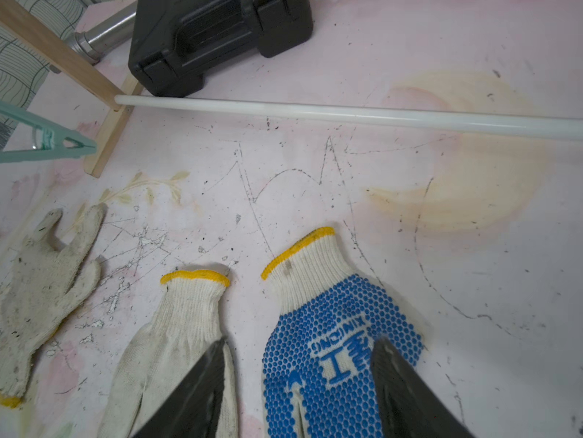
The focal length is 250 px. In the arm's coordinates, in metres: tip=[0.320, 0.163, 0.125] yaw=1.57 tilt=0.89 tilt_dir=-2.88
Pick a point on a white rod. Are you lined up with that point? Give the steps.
White rod: pixel (488, 126)
Where the gripper would land if it went straight down: (337, 338)
Offset right in the image ≈ 0.125 m
Offset up in the image ≈ 0.140 m
Image right, in the arm's axes = (cos(yaw), sin(yaw)) = (cos(1.57), sin(1.57)) = (0.001, 1.000)
Image up, in the arm's axes = (-sin(yaw), cos(yaw)) = (-1.000, 0.001)
Move = offset right × image right + offset up × image up = 0.125 × (0.001, 1.000) + 0.140 × (-1.000, 0.001) = (-0.140, 0.125) m
Target = tip + move = (0.320, 0.163) + (-0.140, 0.125) = (0.180, 0.288) m
Length of the move = √((-0.140)² + 0.125²) = 0.188 m
Lined up (within 0.02 m)? 0.188 ≥ 0.02, so no
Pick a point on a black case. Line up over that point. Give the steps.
Black case: pixel (188, 33)
Where the gripper would land if it went straight down: (337, 338)
Offset right in the image ≈ -0.163 m
Offset up in the image ≈ 0.322 m
Image right, in the arm's axes = (cos(yaw), sin(yaw)) = (cos(1.57), sin(1.57)) = (0.001, 1.000)
Image up, in the arm's axes = (-sin(yaw), cos(yaw)) = (-1.000, 0.001)
Move = offset right × image right + offset up × image up = -0.163 × (0.001, 1.000) + 0.322 × (-1.000, 0.001) = (-0.322, -0.163) m
Target = tip + move = (0.320, 0.163) + (-0.322, -0.163) = (-0.002, 0.000) m
Length of the move = √((-0.322)² + (-0.163)²) = 0.361 m
Lined up before the move (within 0.02 m)? 0.361 ≥ 0.02, so no
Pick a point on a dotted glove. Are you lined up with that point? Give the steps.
Dotted glove: pixel (337, 312)
Where the gripper would land if it went straight down: (337, 338)
Offset right in the image ≈ 0.001 m
Offset up in the image ≈ 0.017 m
Image right, in the arm's axes = (cos(yaw), sin(yaw)) = (cos(1.57), sin(1.57)) = (0.001, 1.000)
Image up, in the arm's axes = (-sin(yaw), cos(yaw)) = (-1.000, 0.001)
Move = offset right × image right + offset up × image up = 0.001 × (0.001, 1.000) + 0.017 × (-1.000, 0.001) = (-0.017, 0.001) m
Target = tip + move = (0.320, 0.163) + (-0.017, 0.001) = (0.303, 0.164) m
Length of the move = √((-0.017)² + 0.001²) = 0.017 m
Lined up (within 0.02 m)? 0.017 < 0.02, so yes
